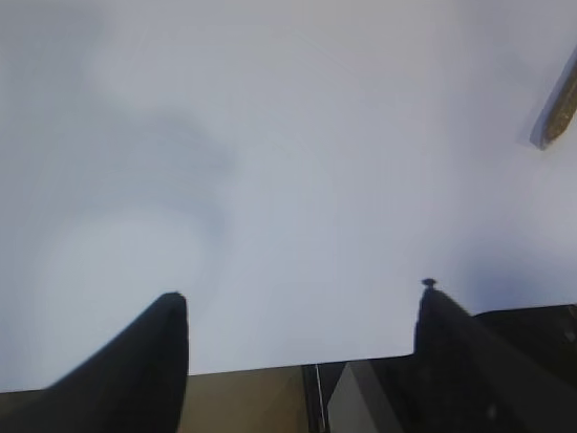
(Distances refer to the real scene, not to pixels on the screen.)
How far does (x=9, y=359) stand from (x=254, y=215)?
192 mm

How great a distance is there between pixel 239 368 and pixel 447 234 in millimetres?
169

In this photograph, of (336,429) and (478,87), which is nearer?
(478,87)

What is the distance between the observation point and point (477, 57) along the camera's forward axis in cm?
35.3

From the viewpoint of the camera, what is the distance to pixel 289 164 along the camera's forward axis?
0.354 m

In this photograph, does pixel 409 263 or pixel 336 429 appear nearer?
pixel 409 263

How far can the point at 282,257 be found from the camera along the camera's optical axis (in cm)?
35.6

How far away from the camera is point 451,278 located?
14.04 inches

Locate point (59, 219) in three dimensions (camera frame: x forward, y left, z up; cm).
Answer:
(35.6, 15.6, -0.2)

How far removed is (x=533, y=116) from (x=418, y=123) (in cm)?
7.9

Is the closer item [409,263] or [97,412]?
[97,412]

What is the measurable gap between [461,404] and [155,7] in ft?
1.101

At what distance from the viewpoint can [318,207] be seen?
355 millimetres

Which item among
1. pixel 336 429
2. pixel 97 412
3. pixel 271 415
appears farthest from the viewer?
pixel 271 415

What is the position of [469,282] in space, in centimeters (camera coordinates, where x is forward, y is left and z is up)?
(35.7, -12.4, -4.5)

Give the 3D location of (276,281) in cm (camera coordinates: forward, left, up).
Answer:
(35.7, 0.8, -4.5)

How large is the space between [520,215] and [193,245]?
226 millimetres

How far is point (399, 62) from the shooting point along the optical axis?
1.158 ft

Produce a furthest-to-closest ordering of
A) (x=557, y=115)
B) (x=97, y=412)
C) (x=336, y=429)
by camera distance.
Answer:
(x=336, y=429)
(x=557, y=115)
(x=97, y=412)

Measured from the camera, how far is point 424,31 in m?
0.353

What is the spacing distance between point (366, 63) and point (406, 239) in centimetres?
12.5

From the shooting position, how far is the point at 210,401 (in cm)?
114.5

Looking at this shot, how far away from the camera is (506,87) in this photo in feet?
1.161
